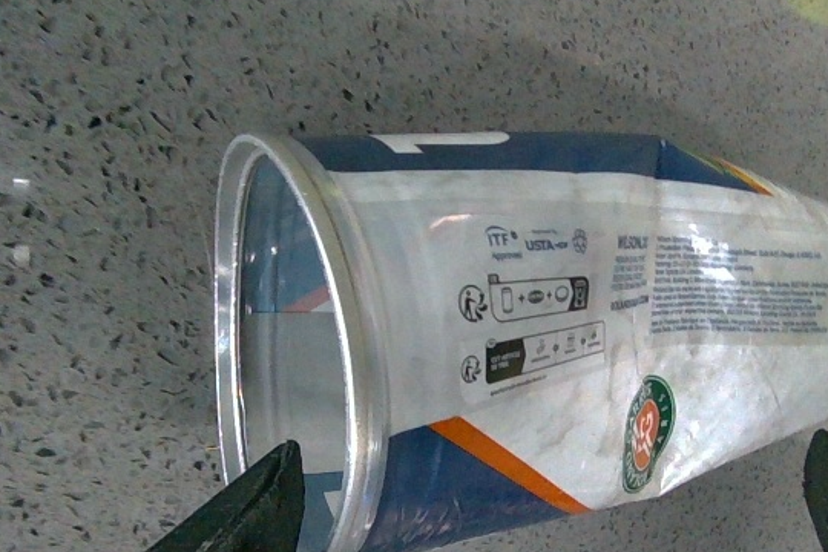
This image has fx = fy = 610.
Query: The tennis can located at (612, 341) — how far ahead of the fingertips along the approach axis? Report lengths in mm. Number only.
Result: 33
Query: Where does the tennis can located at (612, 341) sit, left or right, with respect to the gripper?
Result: right
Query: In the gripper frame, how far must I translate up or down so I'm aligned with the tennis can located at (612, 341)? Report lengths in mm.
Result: up by 4
